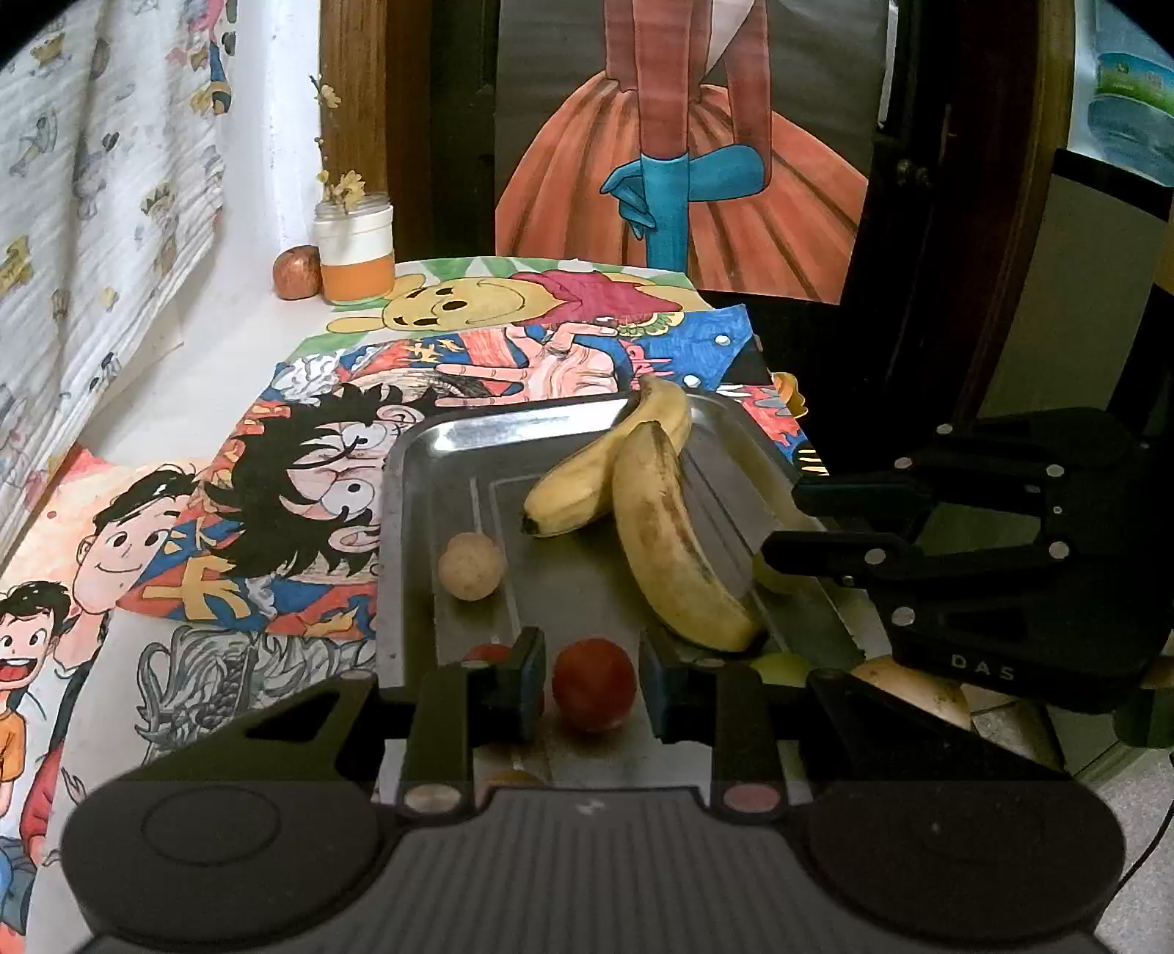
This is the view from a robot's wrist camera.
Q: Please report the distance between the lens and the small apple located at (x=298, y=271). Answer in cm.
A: Around 47.7 centimetres.
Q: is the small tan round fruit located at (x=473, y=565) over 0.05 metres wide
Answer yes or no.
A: No.
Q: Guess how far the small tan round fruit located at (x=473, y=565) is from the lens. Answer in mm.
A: Around 207 millimetres.
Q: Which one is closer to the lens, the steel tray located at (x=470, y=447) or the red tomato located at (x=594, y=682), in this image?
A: The red tomato.
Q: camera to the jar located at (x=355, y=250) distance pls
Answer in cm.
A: Around 44.8 centimetres.
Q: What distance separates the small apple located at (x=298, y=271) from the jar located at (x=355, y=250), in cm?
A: Around 8.8 centimetres.
